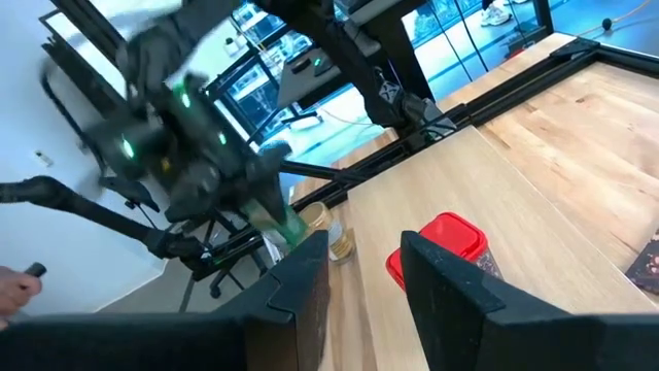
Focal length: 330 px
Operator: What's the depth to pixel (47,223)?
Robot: Close to 254.5 cm.
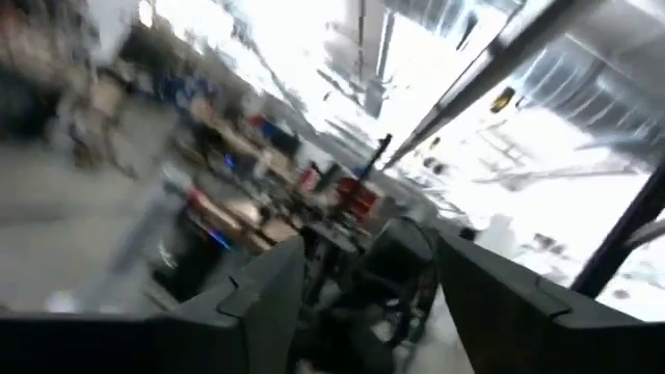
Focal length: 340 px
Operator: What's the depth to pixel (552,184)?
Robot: Close to 337.1 cm.
